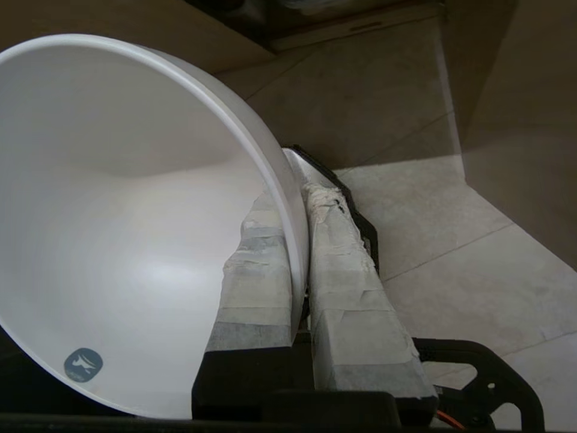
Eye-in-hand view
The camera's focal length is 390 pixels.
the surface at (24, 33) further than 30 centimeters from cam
yes
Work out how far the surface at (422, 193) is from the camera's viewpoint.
I'd estimate 105.4 centimeters.
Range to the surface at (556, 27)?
About 34.1 centimeters.
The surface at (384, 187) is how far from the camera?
107.1 centimeters from the camera.
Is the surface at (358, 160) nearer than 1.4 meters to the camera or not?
yes
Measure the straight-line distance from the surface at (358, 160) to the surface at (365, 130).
Around 8.3 centimeters, point to point.
